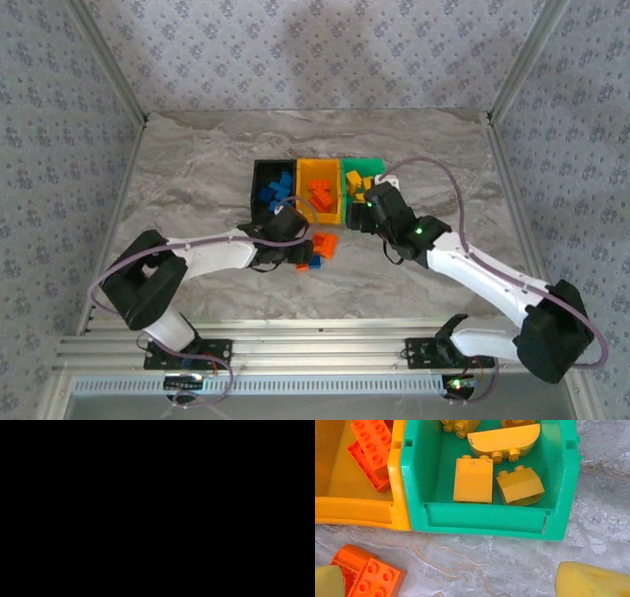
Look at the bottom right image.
How far is the orange bin near (345, 509) displaced sideways from the gripper fingers in cm? -> Left by 8.9 cm
How far ahead along the tool axis is the orange bin near (345, 509) from the TCP in cm? -> 12.8 cm
